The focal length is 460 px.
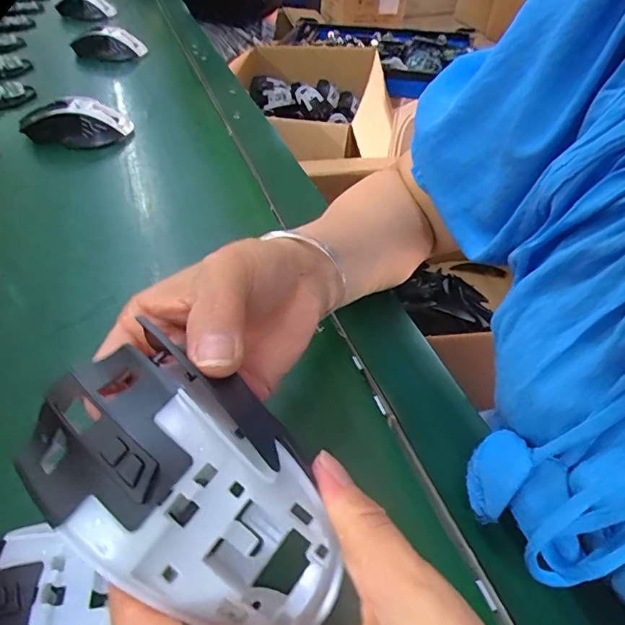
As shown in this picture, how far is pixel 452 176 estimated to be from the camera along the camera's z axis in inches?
11.27

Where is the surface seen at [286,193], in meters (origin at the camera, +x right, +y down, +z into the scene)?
(-0.038, -0.175, 0.675)

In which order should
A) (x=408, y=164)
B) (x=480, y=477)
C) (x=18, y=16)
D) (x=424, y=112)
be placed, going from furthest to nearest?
(x=18, y=16), (x=408, y=164), (x=424, y=112), (x=480, y=477)

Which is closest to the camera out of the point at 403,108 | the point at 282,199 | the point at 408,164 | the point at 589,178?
the point at 589,178

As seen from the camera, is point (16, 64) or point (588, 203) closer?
point (588, 203)

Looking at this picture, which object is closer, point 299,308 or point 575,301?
point 575,301

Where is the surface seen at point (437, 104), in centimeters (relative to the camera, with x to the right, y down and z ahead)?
(8.1, -13.4, 29.6)

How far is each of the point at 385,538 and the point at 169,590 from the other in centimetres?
6.5

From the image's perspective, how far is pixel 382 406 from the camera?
11.34 inches

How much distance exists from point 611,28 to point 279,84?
135.4cm

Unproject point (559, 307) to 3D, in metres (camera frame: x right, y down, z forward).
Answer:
(0.106, -0.002, 0.196)

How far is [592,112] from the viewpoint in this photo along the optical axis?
0.626 ft

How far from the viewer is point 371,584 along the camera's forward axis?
0.448ft

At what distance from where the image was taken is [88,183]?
491 mm

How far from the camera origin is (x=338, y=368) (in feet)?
0.996

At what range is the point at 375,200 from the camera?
34.3 centimetres

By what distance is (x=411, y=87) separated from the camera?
137.5cm

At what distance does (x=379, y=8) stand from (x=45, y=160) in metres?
2.156

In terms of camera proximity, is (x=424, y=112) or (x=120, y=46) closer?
(x=424, y=112)

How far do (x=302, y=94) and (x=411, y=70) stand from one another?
1.101 ft

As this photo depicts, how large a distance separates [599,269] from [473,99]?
0.134 m

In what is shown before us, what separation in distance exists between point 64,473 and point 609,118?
0.759ft

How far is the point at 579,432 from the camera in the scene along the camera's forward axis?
0.591ft
